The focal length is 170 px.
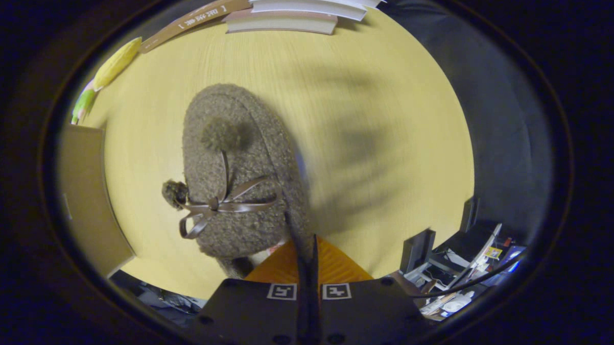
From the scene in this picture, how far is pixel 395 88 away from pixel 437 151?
0.397 ft

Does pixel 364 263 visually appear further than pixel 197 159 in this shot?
Yes

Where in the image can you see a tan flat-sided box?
(84, 199)

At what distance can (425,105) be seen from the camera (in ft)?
0.618

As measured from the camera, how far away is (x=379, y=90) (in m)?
0.176

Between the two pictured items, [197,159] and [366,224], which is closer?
[197,159]

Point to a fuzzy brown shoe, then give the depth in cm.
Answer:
(234, 189), 8.8 cm

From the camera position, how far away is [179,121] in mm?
144

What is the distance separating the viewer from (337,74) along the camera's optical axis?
0.552ft

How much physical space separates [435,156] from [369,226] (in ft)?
0.505

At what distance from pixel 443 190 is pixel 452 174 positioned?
4.0 centimetres

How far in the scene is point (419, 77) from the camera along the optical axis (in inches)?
7.38

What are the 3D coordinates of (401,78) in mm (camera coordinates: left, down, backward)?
(-139, -163, -182)

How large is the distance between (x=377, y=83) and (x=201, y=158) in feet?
0.716

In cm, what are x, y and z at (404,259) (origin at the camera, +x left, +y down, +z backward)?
(-14.5, 14.7, -18.5)

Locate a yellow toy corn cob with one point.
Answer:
(116, 62)

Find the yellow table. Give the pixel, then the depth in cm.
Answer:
(368,87), 17.4 cm

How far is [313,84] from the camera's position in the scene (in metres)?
0.165

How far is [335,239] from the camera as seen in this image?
0.174 meters

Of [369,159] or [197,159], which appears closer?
[197,159]

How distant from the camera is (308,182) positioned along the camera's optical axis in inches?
6.62
